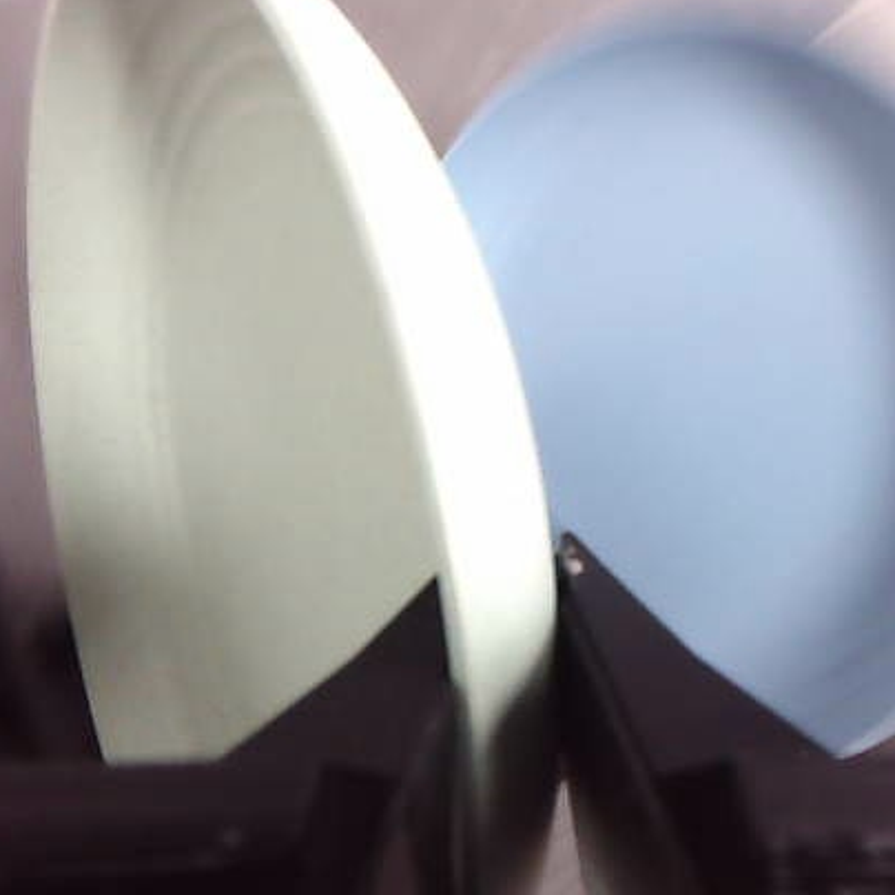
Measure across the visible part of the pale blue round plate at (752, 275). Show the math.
Actual span ~ 18.3 cm
Edge pixels: (667, 17), (881, 737)
Span in the image = sqrt((881 - 667)**2 + (737 - 17)**2) = 751 px
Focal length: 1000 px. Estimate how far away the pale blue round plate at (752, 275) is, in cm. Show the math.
Depth = focal length * actual span / span in the image = 1000 * 18.3 / 751 = 24.4 cm
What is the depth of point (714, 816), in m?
0.062
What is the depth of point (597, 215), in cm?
29.0
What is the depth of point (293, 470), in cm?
19.0
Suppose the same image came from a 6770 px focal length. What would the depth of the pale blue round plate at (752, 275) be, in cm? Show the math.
Depth = focal length * actual span / span in the image = 6770 * 18.3 / 751 = 165.0 cm
